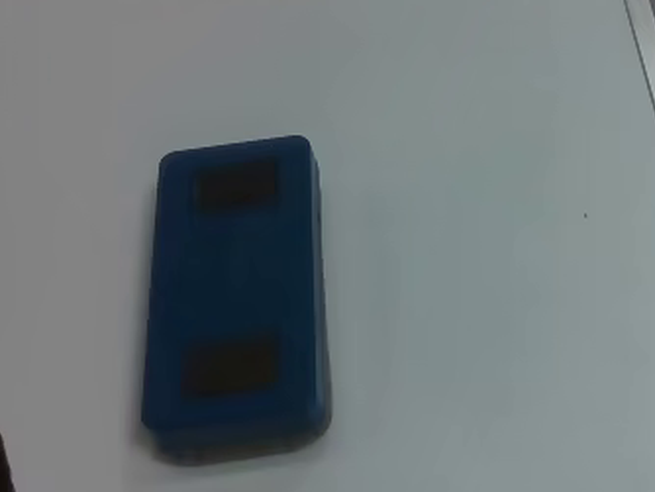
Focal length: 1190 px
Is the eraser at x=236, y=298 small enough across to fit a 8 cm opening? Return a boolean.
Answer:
true
